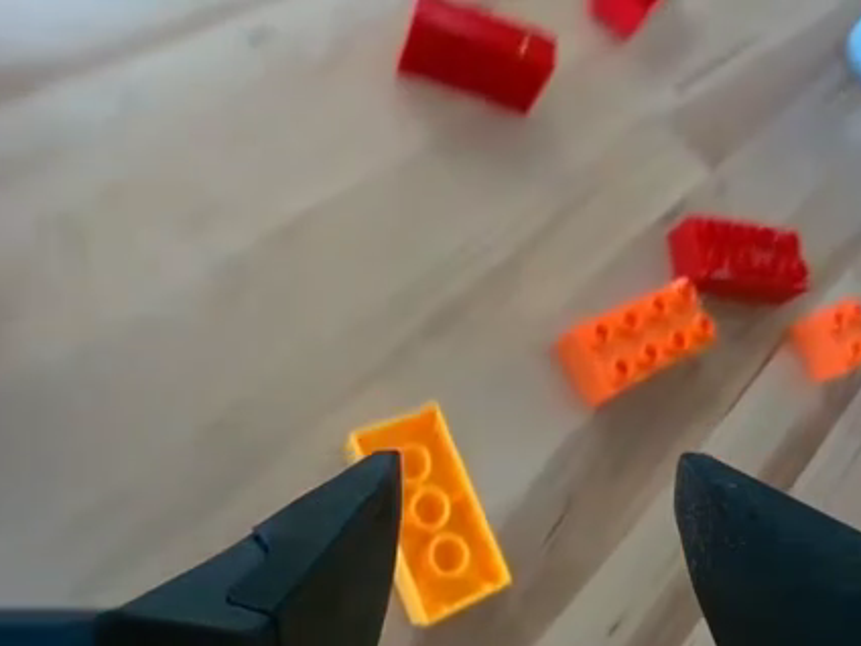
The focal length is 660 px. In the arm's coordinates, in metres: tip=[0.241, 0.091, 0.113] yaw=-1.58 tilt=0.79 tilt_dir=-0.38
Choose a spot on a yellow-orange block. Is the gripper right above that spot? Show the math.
Yellow-orange block: at (427, 510)
Spot straight below the gripper: (391, 559)
Offset right in the image ≈ 0.008 m
Offset up in the image ≈ 0.014 m
Image right, in the arm's axes = (cos(yaw), sin(yaw)) = (cos(-1.58), sin(-1.58)) = (-0.009, -1.000)
Image up, in the arm's axes = (-sin(yaw), cos(yaw)) = (1.000, -0.009)
Move = offset right × image right + offset up × image up = 0.008 × (-0.009, -1.000) + 0.014 × (1.000, -0.009) = (0.014, -0.008) m
New position = tip + move = (0.241, 0.091) + (0.014, -0.008) = (0.255, 0.083) m
Distance to move = √(0.014² + (-0.008)²) = 0.016 m
Lined up (within 0.02 m)? 0.016 < 0.02, so yes
